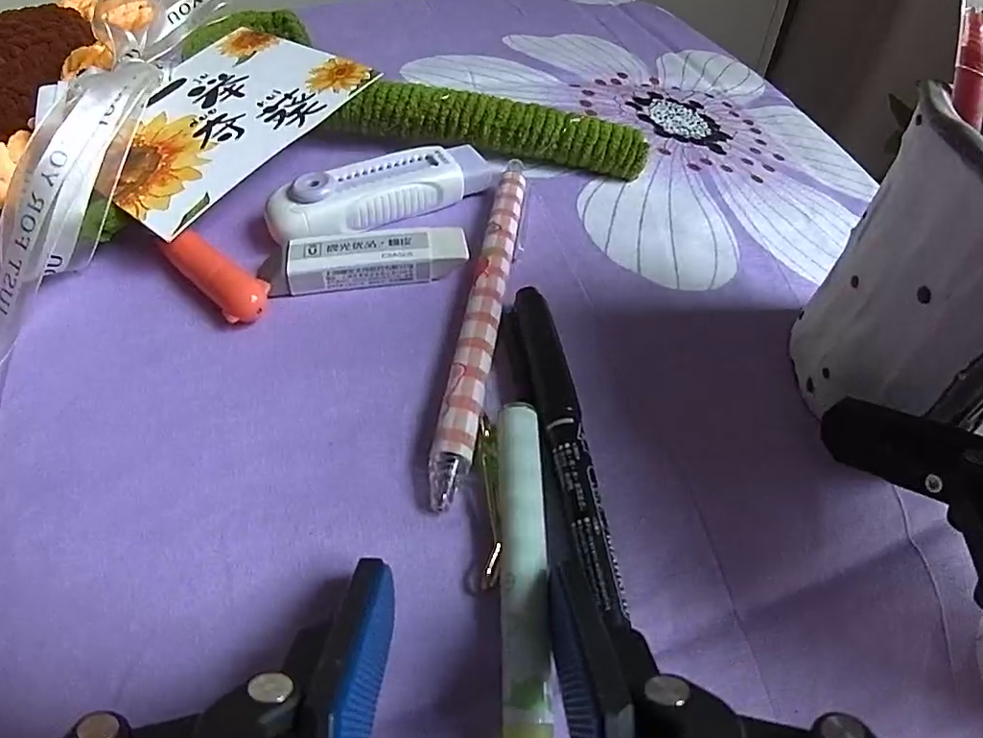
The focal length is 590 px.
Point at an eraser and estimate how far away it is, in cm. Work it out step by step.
Position in the image: (373, 263)
Edges: (273, 270), (467, 249)
Size in the image = √((467 - 273)² + (270 - 249)²) = 195 px
Physical size ≈ 5.9 cm
Depth = focal length × physical size / size in the image = 590 × 5.9 / 195 = 17.9 cm
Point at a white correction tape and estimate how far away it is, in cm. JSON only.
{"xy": [381, 190], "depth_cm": 18.0}
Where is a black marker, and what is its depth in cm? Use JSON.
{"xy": [573, 456], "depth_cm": 13.8}
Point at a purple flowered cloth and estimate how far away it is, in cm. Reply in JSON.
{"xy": [142, 456], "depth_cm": 13.9}
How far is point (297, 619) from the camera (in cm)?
12.0
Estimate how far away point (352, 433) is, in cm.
14.7
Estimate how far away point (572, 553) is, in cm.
12.8
